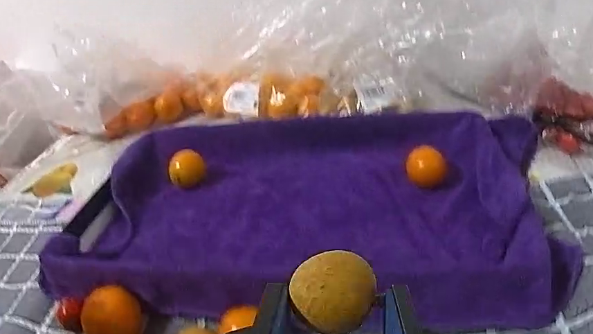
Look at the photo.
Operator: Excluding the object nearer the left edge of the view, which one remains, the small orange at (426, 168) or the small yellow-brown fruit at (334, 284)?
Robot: the small orange
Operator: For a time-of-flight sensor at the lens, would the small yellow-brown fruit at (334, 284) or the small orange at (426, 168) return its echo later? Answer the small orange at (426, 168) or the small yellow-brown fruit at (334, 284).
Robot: the small orange
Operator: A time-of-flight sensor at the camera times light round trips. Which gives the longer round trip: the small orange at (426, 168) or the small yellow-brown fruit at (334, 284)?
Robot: the small orange
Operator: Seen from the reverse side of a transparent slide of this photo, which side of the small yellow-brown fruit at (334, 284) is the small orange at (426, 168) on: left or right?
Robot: left
